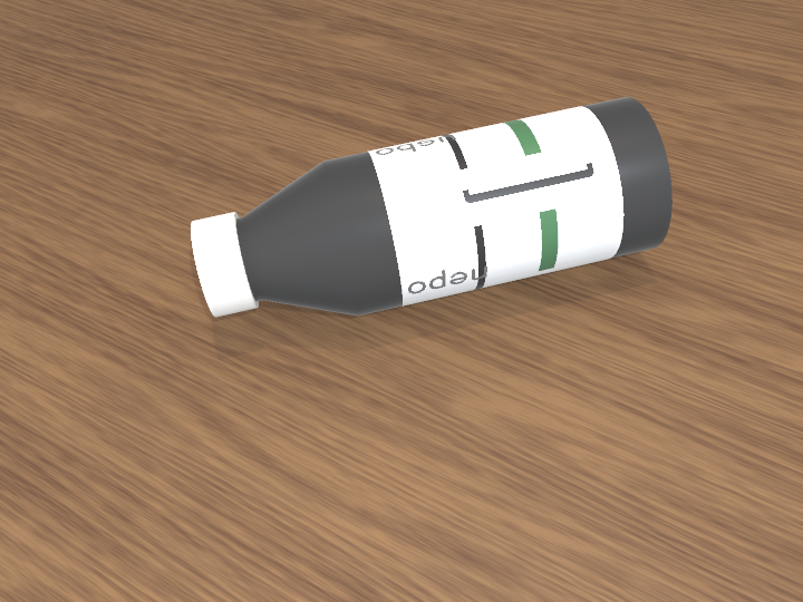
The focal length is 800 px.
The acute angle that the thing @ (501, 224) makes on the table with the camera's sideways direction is 13 deg.
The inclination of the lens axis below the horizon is 48 deg.
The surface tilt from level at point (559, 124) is 6 deg.
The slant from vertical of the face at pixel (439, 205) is 52 deg.
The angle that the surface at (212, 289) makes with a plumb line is 19 deg.
